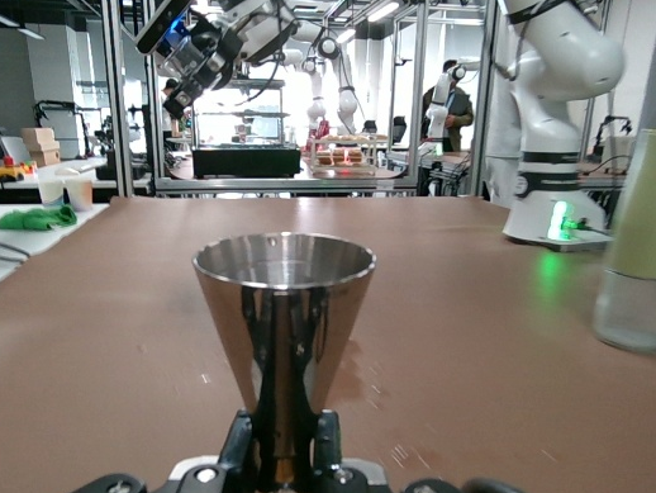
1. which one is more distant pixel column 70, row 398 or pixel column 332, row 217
pixel column 332, row 217
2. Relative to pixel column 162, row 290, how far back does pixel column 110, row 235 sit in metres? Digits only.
0.335
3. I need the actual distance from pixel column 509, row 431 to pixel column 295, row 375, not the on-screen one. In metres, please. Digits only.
0.337
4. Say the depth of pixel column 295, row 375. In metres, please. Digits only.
0.115
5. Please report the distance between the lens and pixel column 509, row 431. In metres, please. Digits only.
0.390
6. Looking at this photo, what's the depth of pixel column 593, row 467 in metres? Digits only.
0.351
